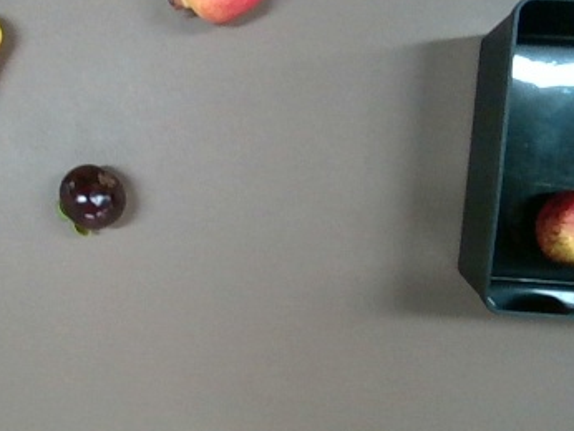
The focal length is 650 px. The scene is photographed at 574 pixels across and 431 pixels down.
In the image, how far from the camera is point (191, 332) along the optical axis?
621 mm

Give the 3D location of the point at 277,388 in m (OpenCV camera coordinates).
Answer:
(-0.010, 0.169, 0.629)

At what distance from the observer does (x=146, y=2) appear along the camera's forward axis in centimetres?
58.9

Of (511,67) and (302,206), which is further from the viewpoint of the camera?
(302,206)

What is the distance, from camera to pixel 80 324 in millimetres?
617

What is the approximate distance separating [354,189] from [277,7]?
18.2cm

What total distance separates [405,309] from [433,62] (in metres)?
0.229

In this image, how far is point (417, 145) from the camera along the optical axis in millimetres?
612

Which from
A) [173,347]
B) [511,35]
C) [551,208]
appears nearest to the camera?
[511,35]

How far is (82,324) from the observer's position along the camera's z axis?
2.023 feet

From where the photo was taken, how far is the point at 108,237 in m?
0.610

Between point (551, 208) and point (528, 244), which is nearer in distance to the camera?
point (551, 208)

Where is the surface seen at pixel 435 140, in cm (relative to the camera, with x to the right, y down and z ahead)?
(13.3, -6.9, 61.2)

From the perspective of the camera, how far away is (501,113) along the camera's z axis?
0.523 m

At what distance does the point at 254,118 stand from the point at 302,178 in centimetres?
7.2

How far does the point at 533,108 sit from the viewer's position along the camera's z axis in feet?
2.006

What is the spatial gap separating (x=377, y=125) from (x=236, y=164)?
0.134m

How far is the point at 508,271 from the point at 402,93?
0.192 m

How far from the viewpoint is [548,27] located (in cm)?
57.5

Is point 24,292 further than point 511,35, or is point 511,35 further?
point 24,292

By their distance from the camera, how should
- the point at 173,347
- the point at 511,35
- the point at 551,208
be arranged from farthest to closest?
the point at 173,347 > the point at 551,208 > the point at 511,35

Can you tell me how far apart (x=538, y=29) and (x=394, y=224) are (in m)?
0.206

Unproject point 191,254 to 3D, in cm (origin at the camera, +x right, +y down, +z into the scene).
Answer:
(-9.3, 3.8, 61.4)
